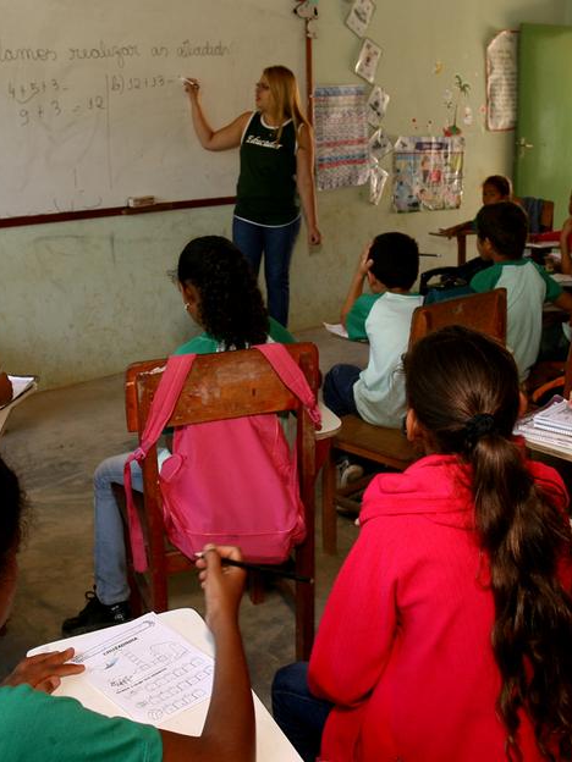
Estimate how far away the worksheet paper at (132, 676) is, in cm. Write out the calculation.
Opposite edges: (58, 692), (211, 647)
Real size ≈ 20.9 cm
Size in pixels = √((211 − 58)² + (692 − 647)²) = 159 px
Focal length ≈ 870 px
Depth = focal length × real size / size in pixels = 870 × 20.9 / 159 = 114.4 cm
